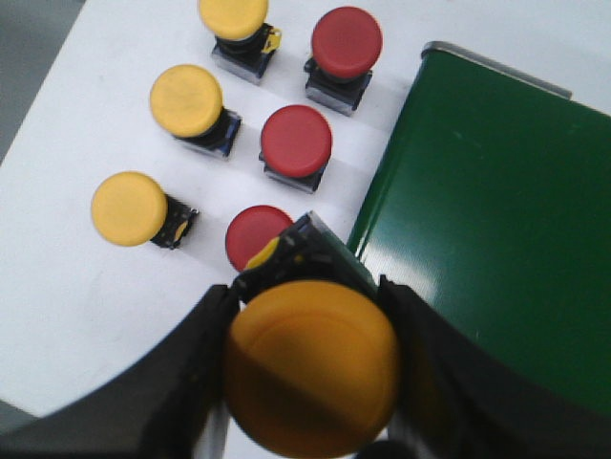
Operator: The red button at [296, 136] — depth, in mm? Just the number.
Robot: 244
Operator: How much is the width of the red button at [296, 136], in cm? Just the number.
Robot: 3.7
